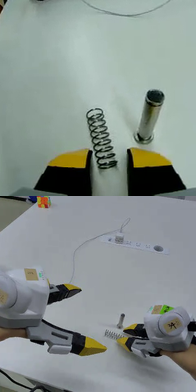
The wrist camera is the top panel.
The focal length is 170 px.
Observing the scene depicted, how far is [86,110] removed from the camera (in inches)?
6.52

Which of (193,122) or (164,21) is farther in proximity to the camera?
(164,21)

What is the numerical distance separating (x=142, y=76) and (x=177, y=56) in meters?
0.062

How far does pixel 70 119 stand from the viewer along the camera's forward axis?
0.162 meters

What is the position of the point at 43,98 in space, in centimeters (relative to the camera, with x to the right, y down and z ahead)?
(-5.8, 0.2, 17.9)

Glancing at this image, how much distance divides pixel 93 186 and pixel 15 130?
91mm

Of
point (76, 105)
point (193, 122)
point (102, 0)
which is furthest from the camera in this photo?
point (102, 0)

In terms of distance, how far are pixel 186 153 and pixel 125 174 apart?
0.055 m

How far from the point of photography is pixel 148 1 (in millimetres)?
319

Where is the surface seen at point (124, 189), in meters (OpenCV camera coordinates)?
(0.018, 0.071, 0.118)

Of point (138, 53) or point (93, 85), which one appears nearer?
point (93, 85)

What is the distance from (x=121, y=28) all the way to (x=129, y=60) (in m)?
0.078

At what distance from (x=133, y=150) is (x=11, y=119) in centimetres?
12.5

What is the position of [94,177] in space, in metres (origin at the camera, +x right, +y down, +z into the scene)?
(-0.003, 0.063, 0.127)

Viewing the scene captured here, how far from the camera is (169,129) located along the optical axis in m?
0.145

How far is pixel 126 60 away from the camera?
0.205 meters

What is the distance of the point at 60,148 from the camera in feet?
0.474

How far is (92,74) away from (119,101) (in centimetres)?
4.8

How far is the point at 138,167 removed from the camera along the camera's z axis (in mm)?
85

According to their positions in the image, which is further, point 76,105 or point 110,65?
point 110,65

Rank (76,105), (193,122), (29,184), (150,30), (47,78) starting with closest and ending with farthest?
(29,184) → (193,122) → (76,105) → (47,78) → (150,30)

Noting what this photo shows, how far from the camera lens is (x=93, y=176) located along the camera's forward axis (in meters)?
0.127

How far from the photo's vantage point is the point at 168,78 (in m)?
0.181
